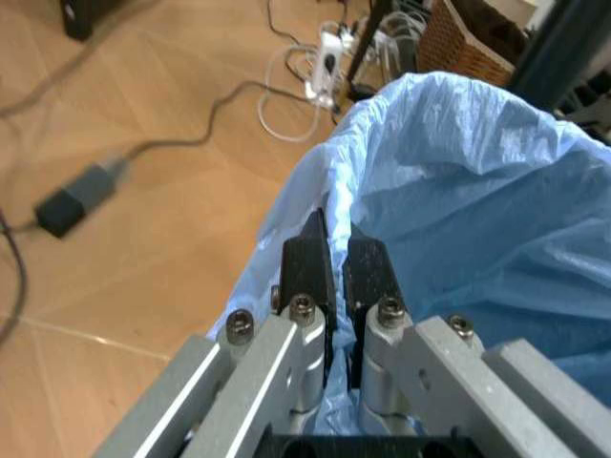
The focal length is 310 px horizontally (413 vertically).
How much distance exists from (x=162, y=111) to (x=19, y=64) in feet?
1.102

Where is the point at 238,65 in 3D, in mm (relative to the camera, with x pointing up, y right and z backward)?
(421, -226, -1044)

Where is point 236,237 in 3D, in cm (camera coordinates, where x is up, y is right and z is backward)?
(-1.1, -14.5, -65.6)

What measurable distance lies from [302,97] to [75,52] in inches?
25.85

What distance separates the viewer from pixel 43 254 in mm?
518

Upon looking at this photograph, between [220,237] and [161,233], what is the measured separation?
0.369 ft

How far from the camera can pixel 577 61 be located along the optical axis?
0.259m

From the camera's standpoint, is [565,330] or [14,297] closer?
[565,330]

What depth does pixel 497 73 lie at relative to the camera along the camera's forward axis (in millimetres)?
853

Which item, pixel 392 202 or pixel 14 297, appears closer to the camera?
pixel 392 202

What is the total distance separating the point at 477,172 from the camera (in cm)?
17.6

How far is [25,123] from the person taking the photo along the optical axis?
65.3 centimetres

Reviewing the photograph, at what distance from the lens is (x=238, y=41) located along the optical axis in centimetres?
114.3

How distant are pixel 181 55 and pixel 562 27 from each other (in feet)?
3.229

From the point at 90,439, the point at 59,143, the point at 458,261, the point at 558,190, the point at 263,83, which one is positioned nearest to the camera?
the point at 558,190

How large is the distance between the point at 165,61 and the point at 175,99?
15.7cm

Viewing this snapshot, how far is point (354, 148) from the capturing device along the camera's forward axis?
12.5cm

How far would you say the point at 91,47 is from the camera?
863 mm

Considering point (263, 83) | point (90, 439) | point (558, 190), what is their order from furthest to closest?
point (263, 83), point (90, 439), point (558, 190)

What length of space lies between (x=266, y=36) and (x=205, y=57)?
32.5cm

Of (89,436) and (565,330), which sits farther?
(89,436)

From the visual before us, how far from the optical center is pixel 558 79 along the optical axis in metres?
0.268

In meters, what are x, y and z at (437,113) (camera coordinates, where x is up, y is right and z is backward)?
(0.044, 0.067, -0.155)
